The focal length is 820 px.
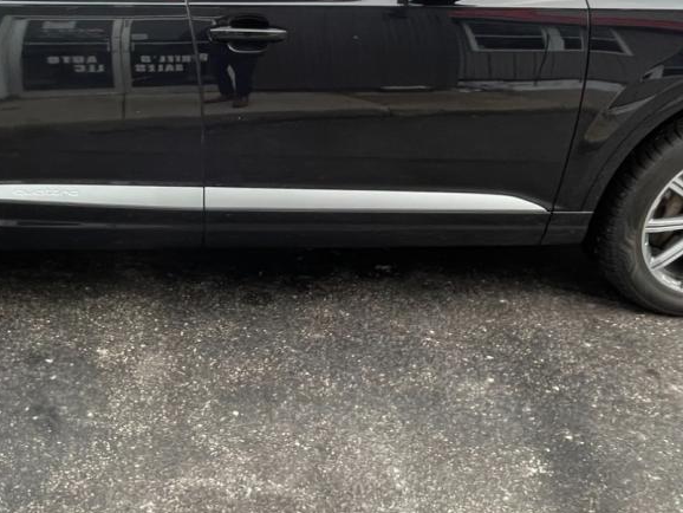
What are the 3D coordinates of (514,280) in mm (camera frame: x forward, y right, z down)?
(3455, 672, 93)

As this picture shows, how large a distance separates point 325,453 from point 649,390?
1.11 m

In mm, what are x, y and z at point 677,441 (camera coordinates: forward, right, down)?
(2642, 975, 545)

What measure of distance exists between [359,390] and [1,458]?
1152 mm

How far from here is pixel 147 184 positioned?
2.77 m

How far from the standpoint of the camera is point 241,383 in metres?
2.76

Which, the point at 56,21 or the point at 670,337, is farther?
the point at 670,337

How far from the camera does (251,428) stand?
2.57 meters

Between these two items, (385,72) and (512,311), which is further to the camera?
(512,311)

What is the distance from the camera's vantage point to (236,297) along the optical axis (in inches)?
128

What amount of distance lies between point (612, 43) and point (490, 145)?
0.48 m

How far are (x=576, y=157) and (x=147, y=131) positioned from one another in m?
1.44

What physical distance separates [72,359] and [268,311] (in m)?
0.76

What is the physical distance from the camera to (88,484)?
2.30 metres

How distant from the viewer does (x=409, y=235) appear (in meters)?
2.96

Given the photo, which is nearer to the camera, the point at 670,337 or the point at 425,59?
the point at 425,59

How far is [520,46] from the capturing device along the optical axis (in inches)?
106

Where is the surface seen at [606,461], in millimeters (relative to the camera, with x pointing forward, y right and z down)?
(2548, 747, 590)

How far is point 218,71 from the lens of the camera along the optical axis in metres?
2.60

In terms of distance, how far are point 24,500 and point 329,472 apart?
2.85ft

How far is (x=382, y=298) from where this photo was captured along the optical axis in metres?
3.27
